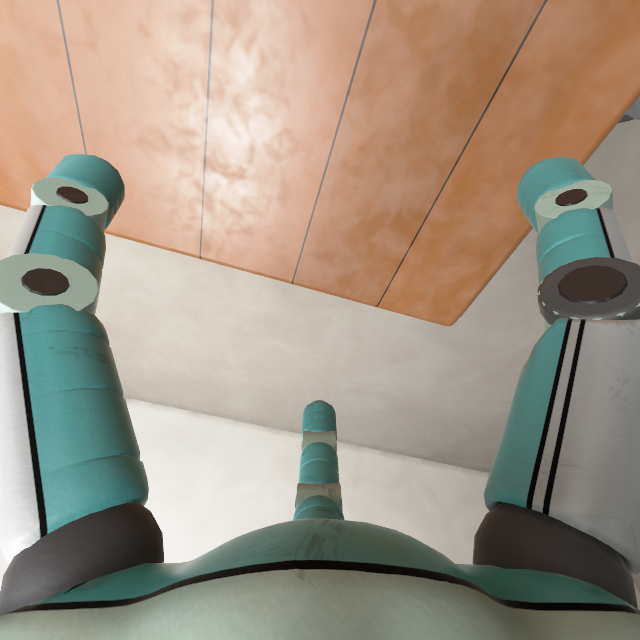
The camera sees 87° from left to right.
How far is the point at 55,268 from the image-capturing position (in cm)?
6.9

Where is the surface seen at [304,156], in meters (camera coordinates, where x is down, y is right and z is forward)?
(-0.189, -0.018, 0.389)

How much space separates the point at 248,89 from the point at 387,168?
170 millimetres

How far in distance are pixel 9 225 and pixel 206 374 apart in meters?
1.190

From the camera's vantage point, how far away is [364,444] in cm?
261.1

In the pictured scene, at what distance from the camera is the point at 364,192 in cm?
41.3

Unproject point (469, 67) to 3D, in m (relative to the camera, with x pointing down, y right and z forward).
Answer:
(-0.243, 0.144, 0.323)

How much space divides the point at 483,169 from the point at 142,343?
201.9 cm

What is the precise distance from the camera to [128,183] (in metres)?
0.426

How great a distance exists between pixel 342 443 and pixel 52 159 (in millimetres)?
2531

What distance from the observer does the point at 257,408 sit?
2.360 meters

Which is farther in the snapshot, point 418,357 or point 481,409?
point 481,409

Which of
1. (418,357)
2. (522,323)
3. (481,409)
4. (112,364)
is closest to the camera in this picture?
(112,364)

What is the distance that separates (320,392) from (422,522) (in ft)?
3.957

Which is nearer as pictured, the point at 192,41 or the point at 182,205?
the point at 192,41

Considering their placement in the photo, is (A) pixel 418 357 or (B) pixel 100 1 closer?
(B) pixel 100 1

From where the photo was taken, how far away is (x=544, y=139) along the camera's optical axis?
1.183ft

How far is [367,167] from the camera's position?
39.3cm

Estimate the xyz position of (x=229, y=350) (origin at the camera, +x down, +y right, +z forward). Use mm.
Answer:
(177, -525, 1951)

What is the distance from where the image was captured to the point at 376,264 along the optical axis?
48.3cm

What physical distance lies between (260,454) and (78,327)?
252.3cm

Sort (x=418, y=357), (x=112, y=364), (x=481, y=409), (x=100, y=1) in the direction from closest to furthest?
(x=112, y=364) → (x=100, y=1) → (x=418, y=357) → (x=481, y=409)

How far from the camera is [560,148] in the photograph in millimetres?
365
